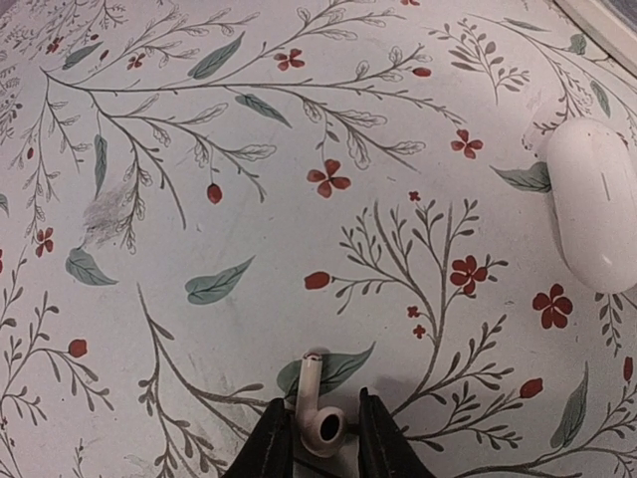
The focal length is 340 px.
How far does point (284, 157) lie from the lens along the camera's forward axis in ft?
0.399

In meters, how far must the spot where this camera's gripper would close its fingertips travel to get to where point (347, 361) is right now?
0.017

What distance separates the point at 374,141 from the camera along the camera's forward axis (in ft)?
0.396

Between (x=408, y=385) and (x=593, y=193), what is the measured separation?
0.087 meters

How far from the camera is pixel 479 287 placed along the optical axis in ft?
0.339

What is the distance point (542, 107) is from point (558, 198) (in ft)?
0.169

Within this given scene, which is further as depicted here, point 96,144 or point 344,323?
point 96,144

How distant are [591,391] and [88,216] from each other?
21.3cm

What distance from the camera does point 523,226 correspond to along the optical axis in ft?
0.352

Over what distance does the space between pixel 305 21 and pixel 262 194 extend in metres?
0.094

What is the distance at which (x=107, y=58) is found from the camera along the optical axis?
0.499 feet

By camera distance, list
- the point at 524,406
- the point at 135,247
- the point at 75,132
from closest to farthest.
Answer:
the point at 524,406, the point at 135,247, the point at 75,132

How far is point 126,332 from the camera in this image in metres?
0.108

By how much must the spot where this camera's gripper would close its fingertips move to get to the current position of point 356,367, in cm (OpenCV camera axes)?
(1.0, -1.2, 0.6)

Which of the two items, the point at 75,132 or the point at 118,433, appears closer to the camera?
the point at 118,433

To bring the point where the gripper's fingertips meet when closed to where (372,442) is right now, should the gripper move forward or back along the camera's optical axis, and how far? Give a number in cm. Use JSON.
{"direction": "back", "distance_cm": 2.4}

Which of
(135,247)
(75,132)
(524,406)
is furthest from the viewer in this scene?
(75,132)

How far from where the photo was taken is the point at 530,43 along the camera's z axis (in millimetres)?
132

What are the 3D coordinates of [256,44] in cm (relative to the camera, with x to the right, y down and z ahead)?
(-3.0, -9.1, 14.1)

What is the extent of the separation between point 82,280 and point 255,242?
0.253 feet

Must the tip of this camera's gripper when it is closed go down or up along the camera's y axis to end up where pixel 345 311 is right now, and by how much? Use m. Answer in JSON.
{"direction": "up", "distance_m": 0.029}

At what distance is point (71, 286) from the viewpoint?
0.376 ft

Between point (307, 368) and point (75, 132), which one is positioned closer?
point (307, 368)

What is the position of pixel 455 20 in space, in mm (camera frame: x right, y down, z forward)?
(68, -109, 138)

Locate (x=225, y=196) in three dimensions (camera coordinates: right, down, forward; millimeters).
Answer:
(-34, -15, 119)

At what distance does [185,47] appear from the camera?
0.477ft

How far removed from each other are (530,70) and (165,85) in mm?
173
